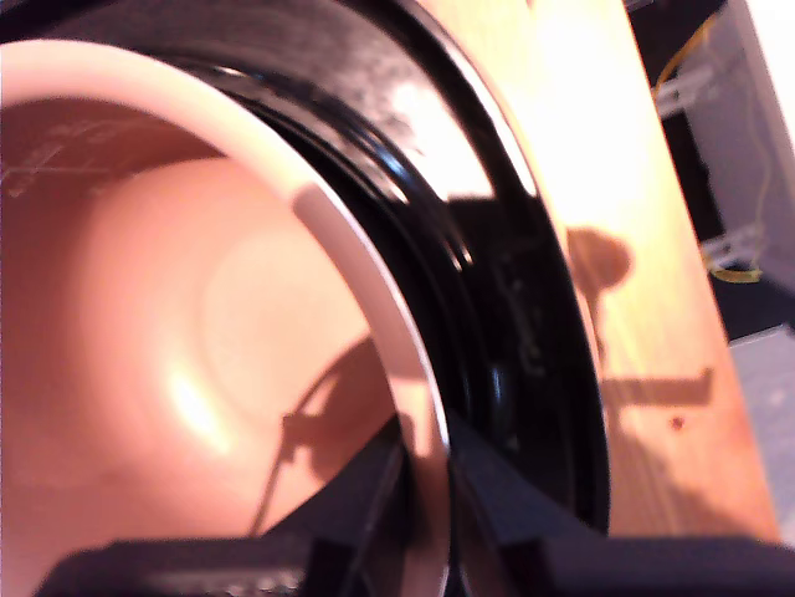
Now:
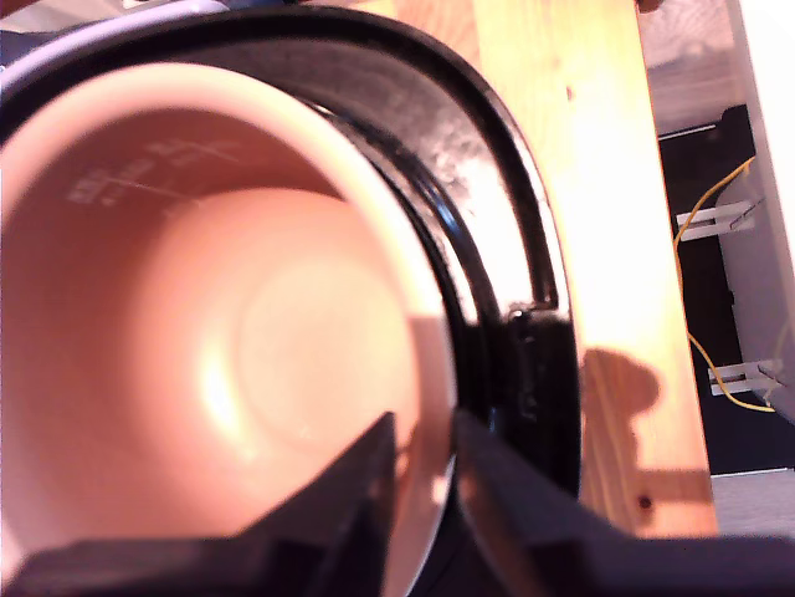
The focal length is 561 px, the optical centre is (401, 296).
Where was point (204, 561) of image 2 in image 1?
on the gripper
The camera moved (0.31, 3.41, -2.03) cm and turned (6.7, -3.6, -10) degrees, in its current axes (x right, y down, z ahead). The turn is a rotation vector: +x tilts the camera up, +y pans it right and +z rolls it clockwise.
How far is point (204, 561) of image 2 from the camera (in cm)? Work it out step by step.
In image 1: it moves with the camera, so can't triangulate
Estimated depth ≈ 5.7 cm
